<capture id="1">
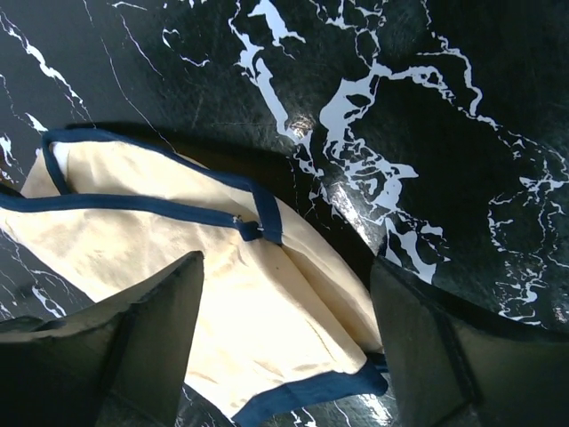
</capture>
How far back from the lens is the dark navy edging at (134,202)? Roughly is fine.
0.18 m.
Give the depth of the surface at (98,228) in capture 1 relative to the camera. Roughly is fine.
0.18 m.
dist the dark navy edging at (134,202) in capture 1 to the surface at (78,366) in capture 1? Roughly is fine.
0.13 m.
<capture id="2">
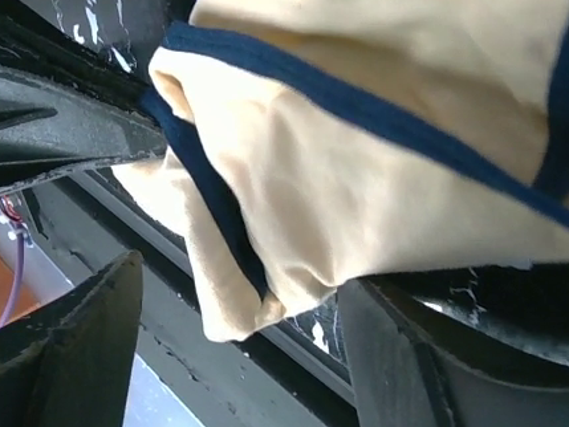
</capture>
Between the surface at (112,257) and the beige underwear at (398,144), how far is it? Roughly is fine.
0.25 m.
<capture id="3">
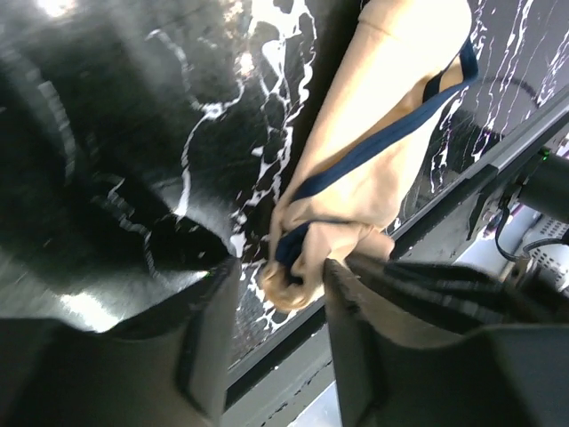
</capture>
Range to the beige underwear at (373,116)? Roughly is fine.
0.14 m.
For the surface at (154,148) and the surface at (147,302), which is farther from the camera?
The surface at (147,302).
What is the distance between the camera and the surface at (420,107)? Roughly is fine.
0.15 m.
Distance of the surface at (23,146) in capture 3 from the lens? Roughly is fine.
0.08 m.
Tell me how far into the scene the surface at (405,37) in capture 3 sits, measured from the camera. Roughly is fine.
0.12 m.
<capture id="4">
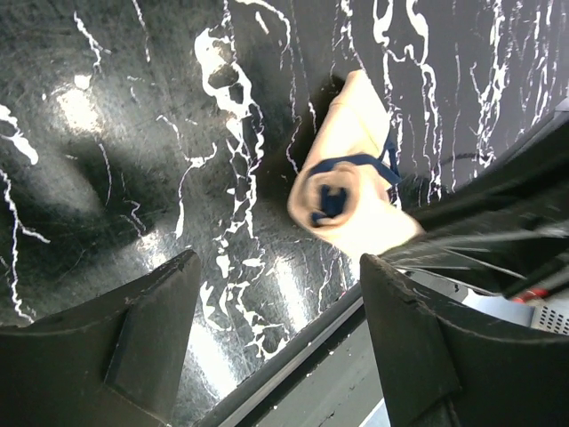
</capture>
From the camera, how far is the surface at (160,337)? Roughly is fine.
0.10 m.
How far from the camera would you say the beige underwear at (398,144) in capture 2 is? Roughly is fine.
0.10 m.
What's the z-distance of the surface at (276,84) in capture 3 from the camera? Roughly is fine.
0.12 m.
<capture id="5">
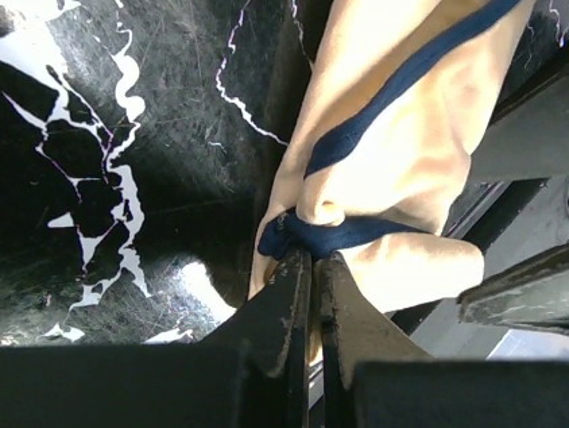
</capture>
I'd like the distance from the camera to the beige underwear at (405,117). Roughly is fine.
0.14 m.
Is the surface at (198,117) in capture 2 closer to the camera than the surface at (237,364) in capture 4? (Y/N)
Y.
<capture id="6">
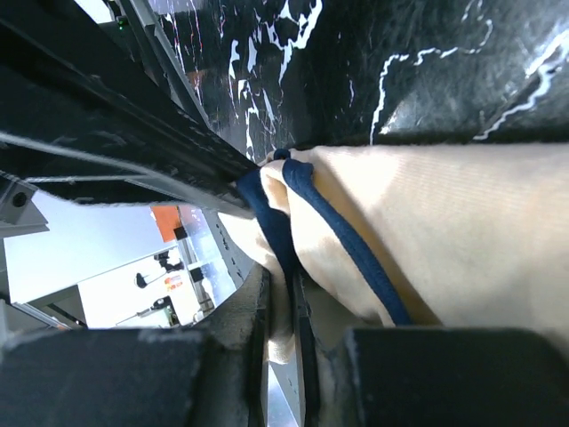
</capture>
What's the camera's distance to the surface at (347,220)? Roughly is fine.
0.08 m.
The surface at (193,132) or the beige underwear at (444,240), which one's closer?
The beige underwear at (444,240).
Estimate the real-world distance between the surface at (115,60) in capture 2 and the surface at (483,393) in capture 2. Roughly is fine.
0.17 m.
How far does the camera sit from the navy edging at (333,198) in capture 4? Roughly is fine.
0.18 m.
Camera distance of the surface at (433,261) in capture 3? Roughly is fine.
0.35 m.
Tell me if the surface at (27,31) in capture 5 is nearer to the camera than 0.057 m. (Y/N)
N.
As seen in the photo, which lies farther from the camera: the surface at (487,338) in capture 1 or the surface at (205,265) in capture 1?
The surface at (205,265) in capture 1.
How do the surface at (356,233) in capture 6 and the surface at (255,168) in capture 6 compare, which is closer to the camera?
The surface at (356,233) in capture 6.
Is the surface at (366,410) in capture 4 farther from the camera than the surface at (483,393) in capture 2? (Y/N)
Y.
